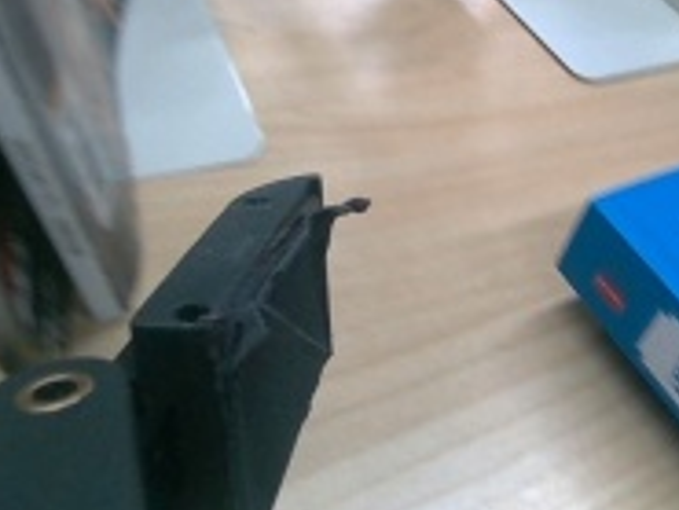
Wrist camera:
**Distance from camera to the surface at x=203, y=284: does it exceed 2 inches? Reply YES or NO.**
YES

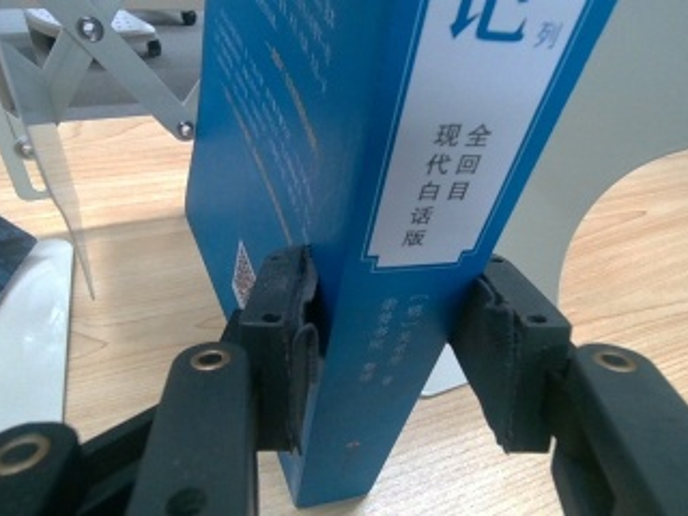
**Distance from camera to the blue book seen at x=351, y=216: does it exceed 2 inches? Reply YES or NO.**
YES

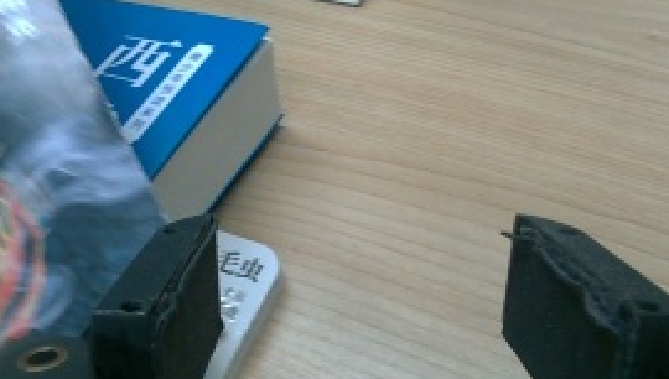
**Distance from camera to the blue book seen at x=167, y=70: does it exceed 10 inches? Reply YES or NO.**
NO

